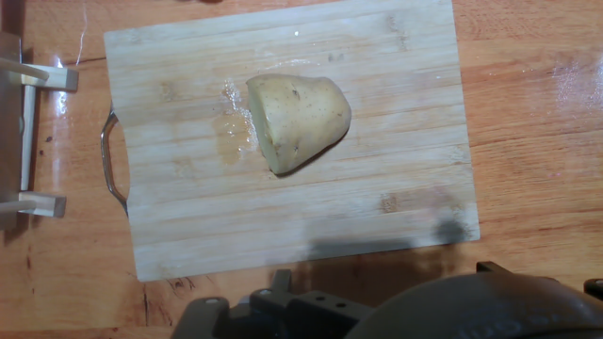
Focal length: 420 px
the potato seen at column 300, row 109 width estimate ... 8.2 cm
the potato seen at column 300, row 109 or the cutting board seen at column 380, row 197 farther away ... The cutting board
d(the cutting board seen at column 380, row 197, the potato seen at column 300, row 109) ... 12.4 cm
